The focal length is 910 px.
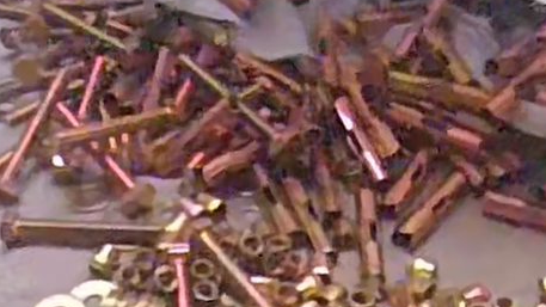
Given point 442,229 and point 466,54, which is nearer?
point 442,229

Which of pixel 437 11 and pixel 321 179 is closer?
pixel 321 179

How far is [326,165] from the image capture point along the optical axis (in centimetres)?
38.8

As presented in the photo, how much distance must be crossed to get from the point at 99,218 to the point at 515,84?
0.190 metres

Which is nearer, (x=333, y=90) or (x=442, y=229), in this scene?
(x=442, y=229)

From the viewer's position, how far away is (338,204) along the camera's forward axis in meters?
0.374

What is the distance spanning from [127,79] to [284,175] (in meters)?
0.091

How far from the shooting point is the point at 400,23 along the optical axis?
17.48 inches

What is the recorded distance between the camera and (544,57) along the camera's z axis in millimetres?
406

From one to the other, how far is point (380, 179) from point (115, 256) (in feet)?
0.379

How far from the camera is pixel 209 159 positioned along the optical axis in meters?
0.389

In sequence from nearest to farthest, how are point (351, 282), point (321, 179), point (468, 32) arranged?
point (351, 282)
point (321, 179)
point (468, 32)

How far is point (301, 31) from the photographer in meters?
0.442

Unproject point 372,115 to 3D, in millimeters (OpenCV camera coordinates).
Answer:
(44, -17, 404)

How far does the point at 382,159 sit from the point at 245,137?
6.0cm

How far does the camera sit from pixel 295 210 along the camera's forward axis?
369 millimetres

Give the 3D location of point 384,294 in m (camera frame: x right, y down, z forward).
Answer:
(0.041, 0.053, 0.336)

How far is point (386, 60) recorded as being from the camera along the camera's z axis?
1.398 feet

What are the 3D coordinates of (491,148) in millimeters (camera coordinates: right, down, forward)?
(94, -2, 389)

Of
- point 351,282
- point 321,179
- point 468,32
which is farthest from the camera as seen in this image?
point 468,32

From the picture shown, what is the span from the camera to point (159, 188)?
38.6 centimetres

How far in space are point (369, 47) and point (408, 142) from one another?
2.45 inches
